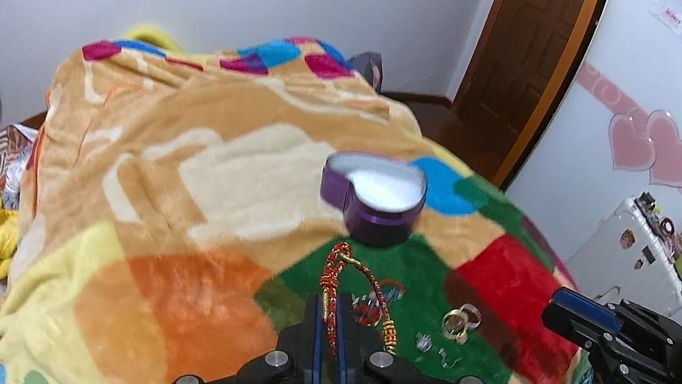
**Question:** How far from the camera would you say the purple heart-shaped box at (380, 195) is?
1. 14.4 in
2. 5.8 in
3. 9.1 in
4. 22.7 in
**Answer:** 3

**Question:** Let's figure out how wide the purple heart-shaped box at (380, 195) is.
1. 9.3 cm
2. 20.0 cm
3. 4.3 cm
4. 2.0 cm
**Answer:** 1

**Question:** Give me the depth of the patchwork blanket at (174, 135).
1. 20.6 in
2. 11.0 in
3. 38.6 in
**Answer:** 2

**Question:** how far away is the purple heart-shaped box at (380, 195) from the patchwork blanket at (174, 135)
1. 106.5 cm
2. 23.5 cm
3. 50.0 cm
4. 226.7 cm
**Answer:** 2

